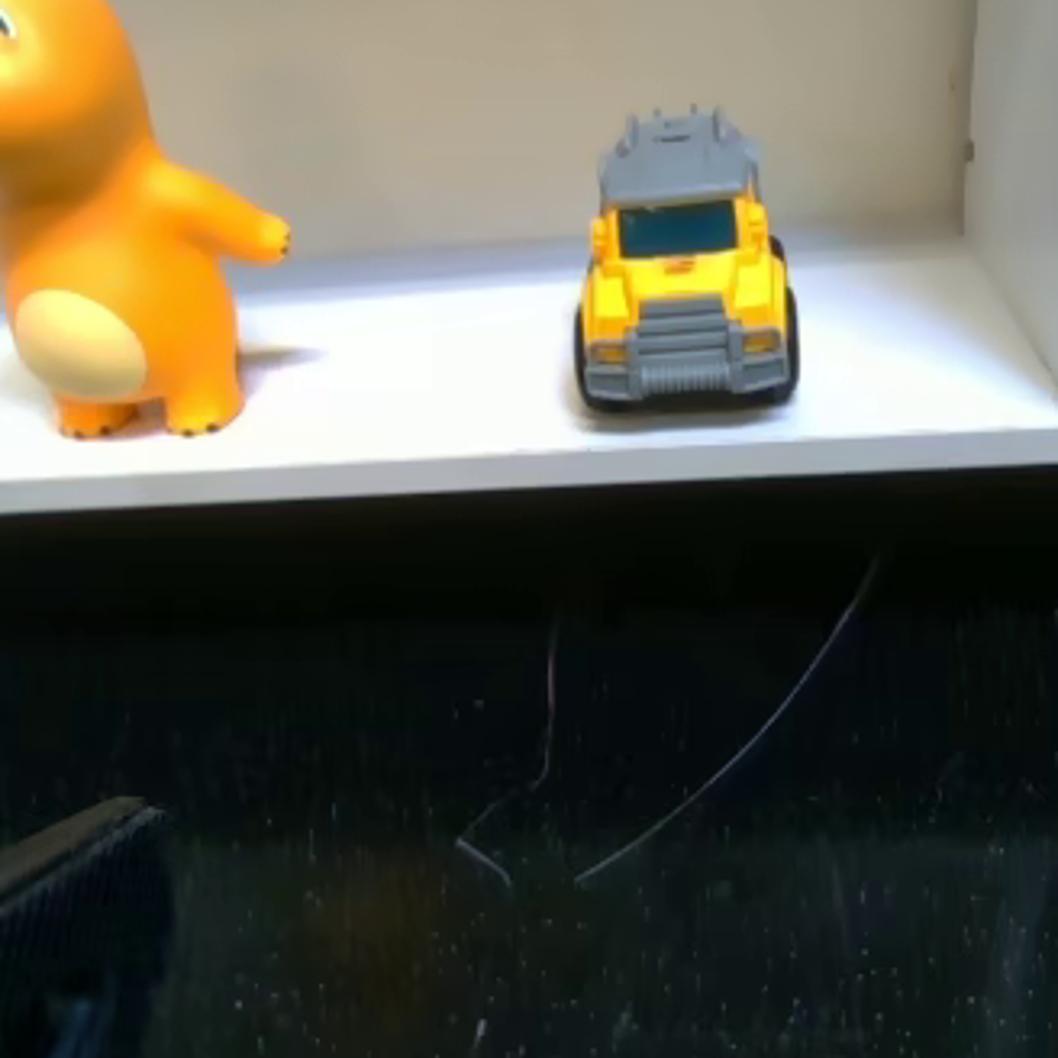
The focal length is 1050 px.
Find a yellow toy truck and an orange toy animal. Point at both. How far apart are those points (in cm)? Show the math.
Yellow toy truck: pixel (685, 320), depth ≈ 27.9 cm
Orange toy animal: pixel (11, 108), depth ≈ 26.5 cm
Gap in the image plane ≈ 18.1 cm
Depth gap = 27.9 - 26.5 = 1.4 cm
Straight-line distance = √(gap in the image plane² + depth gap²) = √(18.1² + 1.4²) = 18.2 cm
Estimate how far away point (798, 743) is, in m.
0.320
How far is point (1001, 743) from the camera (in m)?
0.311
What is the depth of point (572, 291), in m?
0.406
